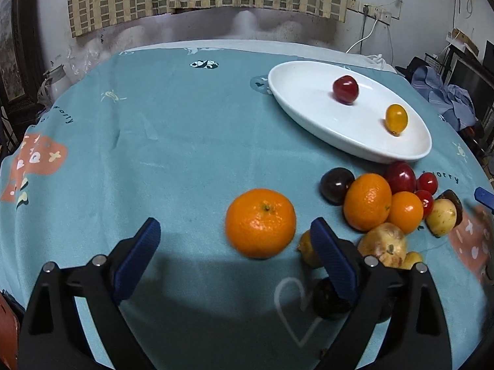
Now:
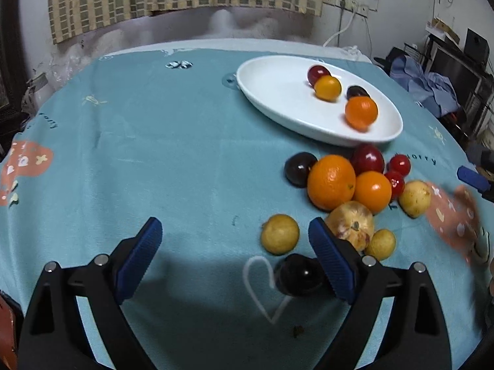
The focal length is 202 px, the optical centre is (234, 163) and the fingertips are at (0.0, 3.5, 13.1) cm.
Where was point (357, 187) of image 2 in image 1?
[392, 208]
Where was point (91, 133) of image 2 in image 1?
[110, 131]
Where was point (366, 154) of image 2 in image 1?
[400, 172]
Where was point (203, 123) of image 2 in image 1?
[232, 128]
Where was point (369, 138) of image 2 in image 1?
[402, 155]
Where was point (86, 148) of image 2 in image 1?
[104, 148]
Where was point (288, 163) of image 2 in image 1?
[324, 178]
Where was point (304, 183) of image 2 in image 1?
[340, 201]
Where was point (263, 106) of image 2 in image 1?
[297, 114]
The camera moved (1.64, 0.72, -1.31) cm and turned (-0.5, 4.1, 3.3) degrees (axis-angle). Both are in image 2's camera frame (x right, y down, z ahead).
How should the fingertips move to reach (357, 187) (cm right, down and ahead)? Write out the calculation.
Same point in image 1: (392, 208)
Lens distortion: too large to triangulate
Depth ~ 14.5 cm
Right of the camera ~ 10.2 cm
Down from the camera ~ 2.1 cm
Offset = (right, down, depth) - fingertips = (10.2, 2.1, 14.5) - (0.0, 3.5, 13.1) = (10.2, -1.4, 1.4) cm
Between the fingers? no
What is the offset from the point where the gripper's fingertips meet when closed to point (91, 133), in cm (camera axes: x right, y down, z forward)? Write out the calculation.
Same point in image 1: (110, 131)
Lens distortion: too large to triangulate
Depth ~ 19.9 cm
Right of the camera ~ -17.3 cm
Down from the camera ~ -3.6 cm
Offset = (right, down, depth) - fingertips = (-17.3, -3.6, 19.9) - (0.0, 3.5, 13.1) = (-17.3, -7.1, 6.8) cm
Between the fingers? no
